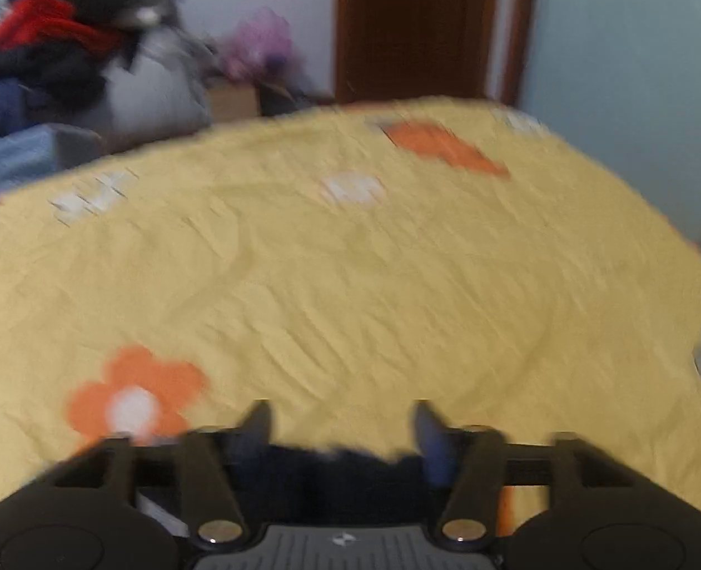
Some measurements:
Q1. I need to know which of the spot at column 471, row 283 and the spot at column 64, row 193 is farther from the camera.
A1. the spot at column 64, row 193

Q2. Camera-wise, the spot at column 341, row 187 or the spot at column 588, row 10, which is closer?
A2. the spot at column 341, row 187

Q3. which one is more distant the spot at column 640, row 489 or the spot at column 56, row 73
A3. the spot at column 56, row 73

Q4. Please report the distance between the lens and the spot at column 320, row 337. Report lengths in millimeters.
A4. about 266 millimeters

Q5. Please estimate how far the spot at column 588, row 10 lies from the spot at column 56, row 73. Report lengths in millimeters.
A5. about 1653 millimeters

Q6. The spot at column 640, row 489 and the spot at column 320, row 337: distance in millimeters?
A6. about 222 millimeters

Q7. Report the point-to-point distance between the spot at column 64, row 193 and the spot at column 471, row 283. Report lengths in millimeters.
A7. about 464 millimeters

